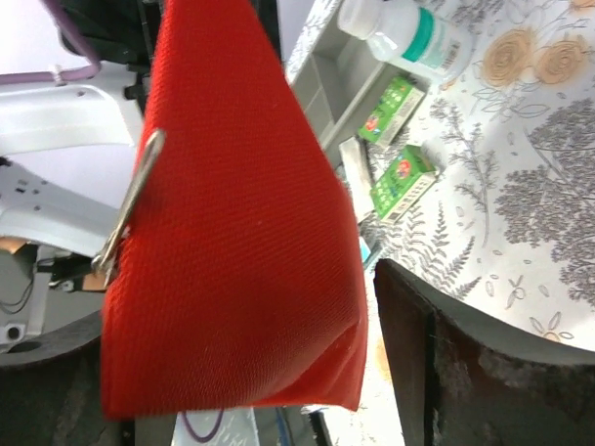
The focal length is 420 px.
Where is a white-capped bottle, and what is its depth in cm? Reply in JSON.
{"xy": [415, 40], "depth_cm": 29.8}
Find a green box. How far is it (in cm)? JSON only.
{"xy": [407, 179], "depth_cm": 33.2}
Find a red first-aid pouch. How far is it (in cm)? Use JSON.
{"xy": [234, 304], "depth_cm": 8.4}
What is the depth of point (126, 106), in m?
0.33
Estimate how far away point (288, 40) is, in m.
0.67
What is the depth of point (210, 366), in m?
0.08
